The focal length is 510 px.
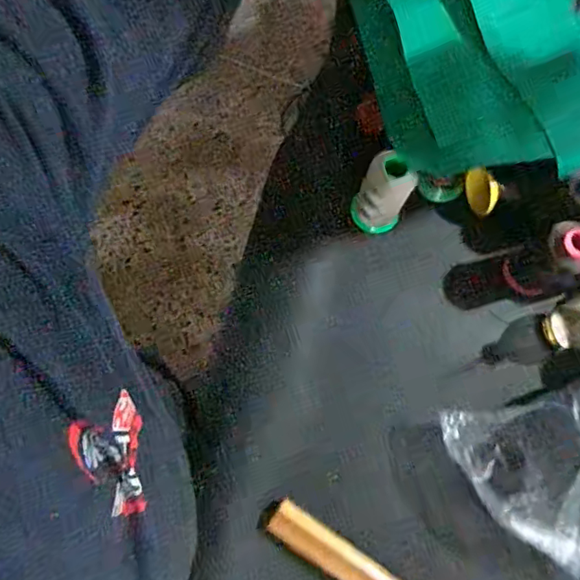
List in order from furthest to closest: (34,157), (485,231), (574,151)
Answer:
(485,231) > (574,151) > (34,157)

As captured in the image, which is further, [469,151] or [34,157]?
[469,151]

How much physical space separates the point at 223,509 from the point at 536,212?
50.1cm

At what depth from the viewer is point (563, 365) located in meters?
0.605

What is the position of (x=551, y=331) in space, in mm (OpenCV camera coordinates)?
(306, 46, 609)

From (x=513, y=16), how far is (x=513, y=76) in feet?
0.214

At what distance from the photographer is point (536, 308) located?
0.624 metres

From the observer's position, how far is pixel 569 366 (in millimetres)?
602

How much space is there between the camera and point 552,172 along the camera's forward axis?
579 mm

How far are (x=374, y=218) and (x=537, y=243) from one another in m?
0.201

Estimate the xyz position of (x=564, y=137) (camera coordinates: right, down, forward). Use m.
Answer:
(0.313, -0.174, 0.569)

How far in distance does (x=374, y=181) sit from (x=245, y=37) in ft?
0.701

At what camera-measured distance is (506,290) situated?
25.11 inches

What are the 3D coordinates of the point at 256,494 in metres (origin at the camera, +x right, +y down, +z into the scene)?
(-0.038, 0.234, 0.622)

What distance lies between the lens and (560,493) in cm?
49.8

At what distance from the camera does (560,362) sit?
60.7cm

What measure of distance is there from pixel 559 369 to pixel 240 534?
404 mm

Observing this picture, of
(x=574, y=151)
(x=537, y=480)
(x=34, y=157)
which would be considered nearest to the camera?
(x=34, y=157)

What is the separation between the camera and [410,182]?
0.536 metres

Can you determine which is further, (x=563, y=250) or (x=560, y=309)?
(x=560, y=309)

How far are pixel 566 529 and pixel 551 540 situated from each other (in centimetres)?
2.0

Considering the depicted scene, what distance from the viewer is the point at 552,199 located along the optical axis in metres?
0.594

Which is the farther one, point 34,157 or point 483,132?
point 483,132
